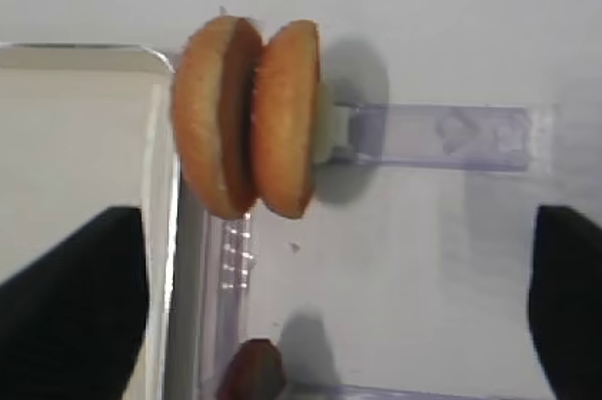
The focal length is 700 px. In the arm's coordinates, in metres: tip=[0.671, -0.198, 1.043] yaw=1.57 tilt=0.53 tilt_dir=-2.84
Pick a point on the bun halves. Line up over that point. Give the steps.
Bun halves: pixel (242, 132)
Spot straight below the gripper: (416, 214)
Error right in the picture ≈ -0.070 m
Error up in the picture ≈ 0.036 m
Picture right, in the arm's axes = (cos(yaw), sin(yaw)) = (cos(1.57), sin(1.57)) = (0.001, 1.000)
Picture up, in the arm's axes = (-sin(yaw), cos(yaw)) = (-1.000, 0.001)
Move = error right × picture right + error up × picture up = -0.070 × (0.001, 1.000) + 0.036 × (-1.000, 0.001) = (-0.036, -0.070) m
Goal = tip + move = (0.671, -0.198) + (-0.036, -0.070) = (0.635, -0.268) m
Distance to move = √((-0.036)² + (-0.070)²) = 0.079 m
Lined up already (within 0.02 m)? 0.079 ≥ 0.02, so no
